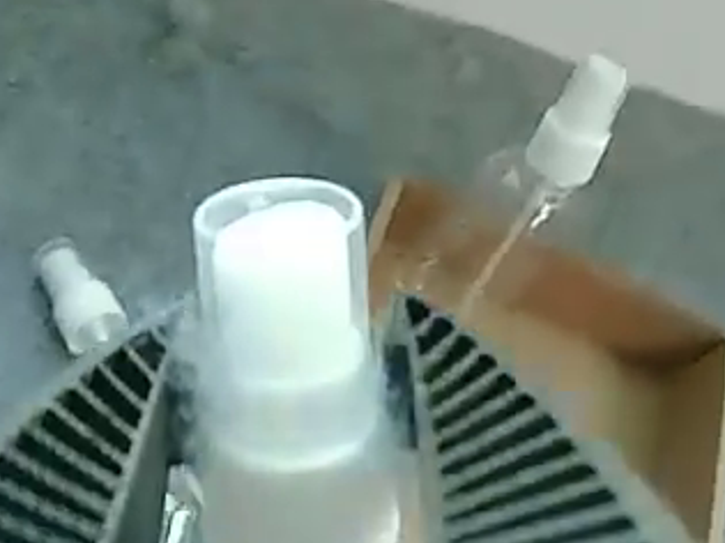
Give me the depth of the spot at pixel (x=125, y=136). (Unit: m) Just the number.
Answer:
0.536
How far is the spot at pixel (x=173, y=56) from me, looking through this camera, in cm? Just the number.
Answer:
58.0
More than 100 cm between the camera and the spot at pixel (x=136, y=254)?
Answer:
No.
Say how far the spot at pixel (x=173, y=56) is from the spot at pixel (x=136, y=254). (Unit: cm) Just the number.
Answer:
14.1
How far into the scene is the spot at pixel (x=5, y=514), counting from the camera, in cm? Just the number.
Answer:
9.9
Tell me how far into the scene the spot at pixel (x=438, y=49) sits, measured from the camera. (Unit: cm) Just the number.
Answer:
66.6
